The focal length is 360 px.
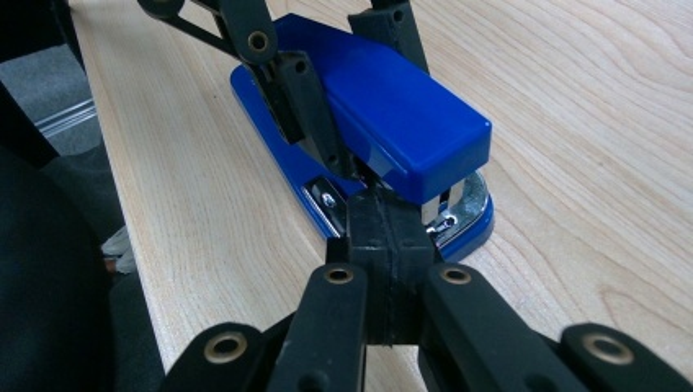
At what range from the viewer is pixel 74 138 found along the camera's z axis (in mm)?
1104

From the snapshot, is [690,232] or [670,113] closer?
[690,232]

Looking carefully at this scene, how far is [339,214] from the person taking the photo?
0.122 meters

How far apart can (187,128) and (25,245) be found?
0.094m

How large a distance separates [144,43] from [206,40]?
169 millimetres

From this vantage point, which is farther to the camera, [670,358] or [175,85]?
[175,85]

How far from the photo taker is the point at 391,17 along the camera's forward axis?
0.097m

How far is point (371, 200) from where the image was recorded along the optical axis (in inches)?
3.15

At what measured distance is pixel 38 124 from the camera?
1.154m

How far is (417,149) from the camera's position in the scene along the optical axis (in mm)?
78

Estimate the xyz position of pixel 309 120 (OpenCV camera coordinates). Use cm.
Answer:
(-1.0, -2.0, 9.5)

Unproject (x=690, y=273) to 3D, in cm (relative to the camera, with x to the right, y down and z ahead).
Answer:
(10.9, 2.5, 11.2)

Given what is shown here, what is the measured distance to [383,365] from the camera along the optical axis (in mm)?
108

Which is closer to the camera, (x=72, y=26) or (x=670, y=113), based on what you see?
(x=670, y=113)

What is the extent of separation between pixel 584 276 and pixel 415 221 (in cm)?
8.0

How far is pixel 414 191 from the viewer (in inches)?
2.92

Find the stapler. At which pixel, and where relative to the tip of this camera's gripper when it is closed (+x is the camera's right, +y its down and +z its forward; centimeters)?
[399, 105], offset (0.4, -2.8, -2.7)
